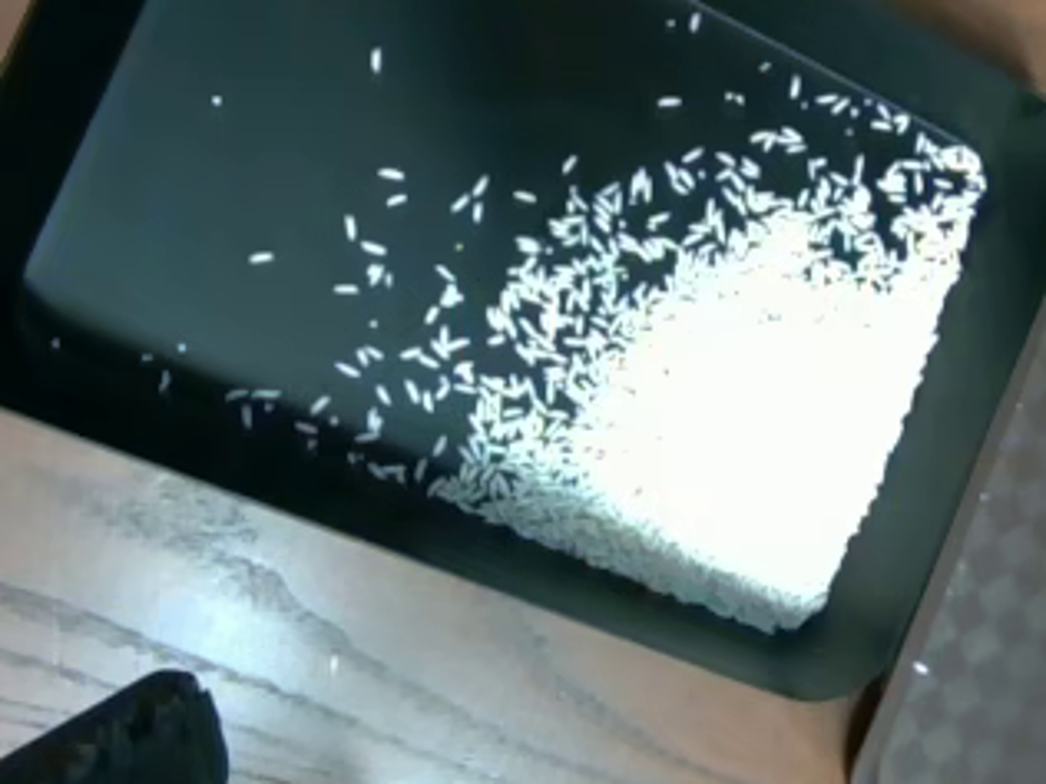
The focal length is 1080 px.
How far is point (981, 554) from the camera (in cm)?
35.5
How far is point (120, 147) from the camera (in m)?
0.293
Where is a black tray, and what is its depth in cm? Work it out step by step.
Location: (210, 180)
Edges: (30, 10), (994, 406)
Size in pixels = sqrt((994 - 30)**2 + (406 - 10)**2) = 1042 px
True size ~ 30.1 cm
Depth = focal length * true size / size in pixels = 1080 * 30.1 / 1042 = 31.2 cm
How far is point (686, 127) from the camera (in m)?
0.326
